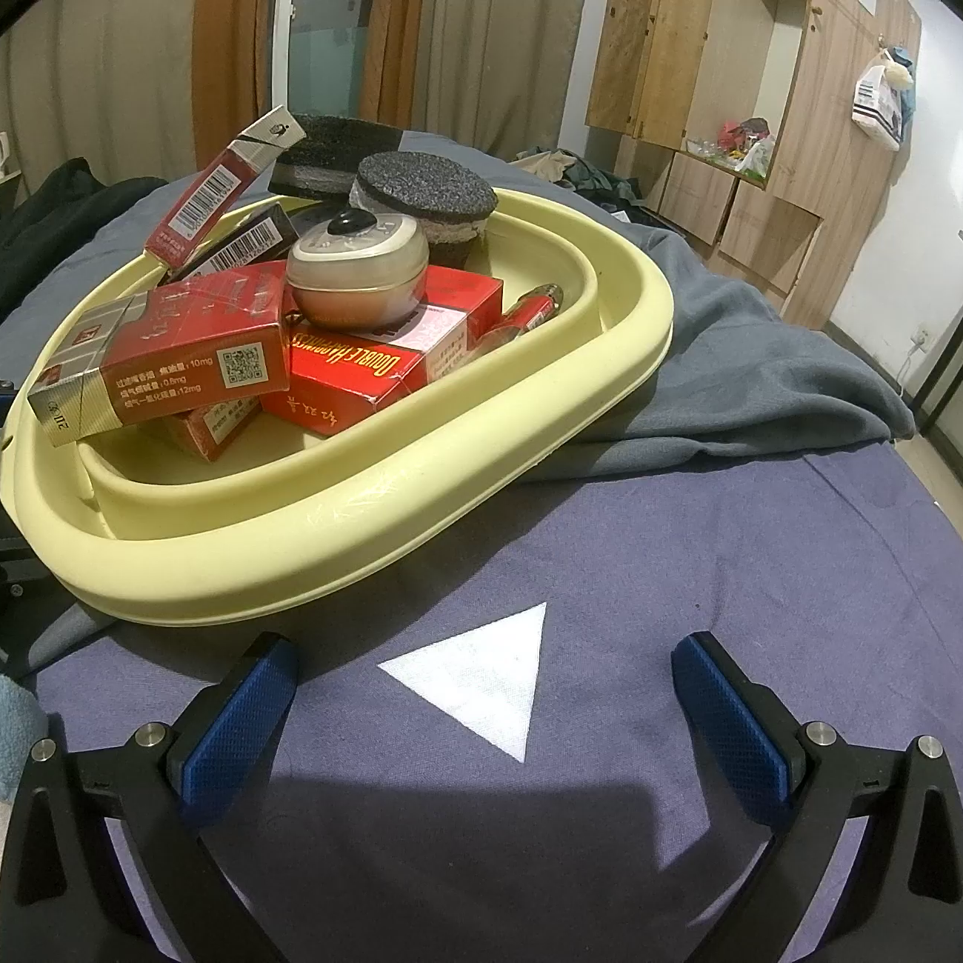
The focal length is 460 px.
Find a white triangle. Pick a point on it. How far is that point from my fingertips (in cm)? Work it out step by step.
Where the fingertips would meet: at (483, 627), depth ≈ 12.9 cm
White triangle: at (482, 673), depth ≈ 10.7 cm
Ahead = object depth - fingertip depth = 10.7 - 12.9 = -2.2 cm
Right of the fingertips ≈ 0.0 cm
Down from the fingertips ≈ 0.6 cm
Straight-line distance = √(ahead² + right² + down²) = √((-2.2)² + 0.0² + 0.6²) = 2.3 cm
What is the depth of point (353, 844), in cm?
7.8
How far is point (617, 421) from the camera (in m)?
0.147
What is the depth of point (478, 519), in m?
0.134
